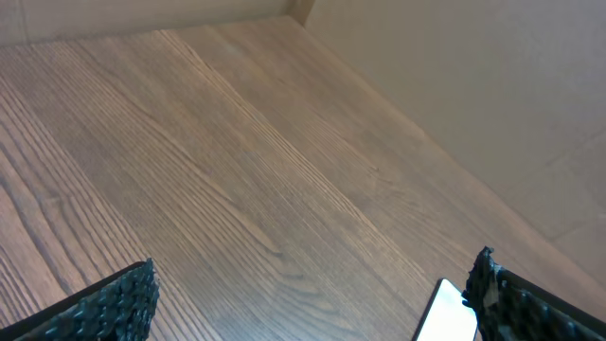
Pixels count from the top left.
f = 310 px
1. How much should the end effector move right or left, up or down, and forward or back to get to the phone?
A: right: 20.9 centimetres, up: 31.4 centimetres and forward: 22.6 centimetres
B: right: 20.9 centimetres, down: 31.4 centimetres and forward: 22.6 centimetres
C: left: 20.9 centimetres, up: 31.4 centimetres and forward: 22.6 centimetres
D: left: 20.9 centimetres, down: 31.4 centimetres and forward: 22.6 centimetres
B
